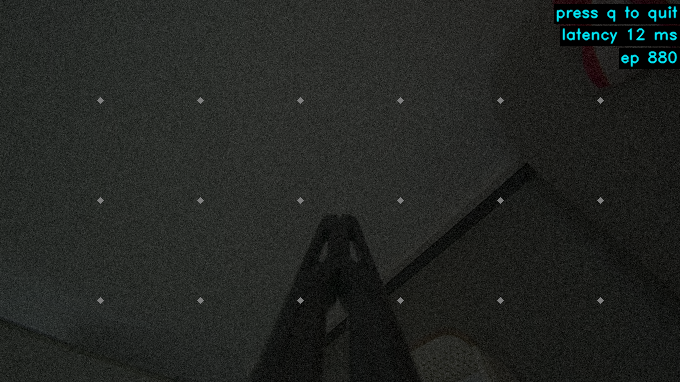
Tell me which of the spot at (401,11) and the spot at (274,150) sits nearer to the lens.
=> spot at (401,11)
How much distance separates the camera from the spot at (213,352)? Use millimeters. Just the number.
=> 978
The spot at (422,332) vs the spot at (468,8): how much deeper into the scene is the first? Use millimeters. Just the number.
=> 192
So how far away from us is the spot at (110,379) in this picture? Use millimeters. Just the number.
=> 721
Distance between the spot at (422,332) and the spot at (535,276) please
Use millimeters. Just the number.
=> 279
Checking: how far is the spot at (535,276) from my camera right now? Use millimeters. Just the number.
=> 531
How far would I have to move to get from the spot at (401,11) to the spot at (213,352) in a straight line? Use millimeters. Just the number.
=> 1112
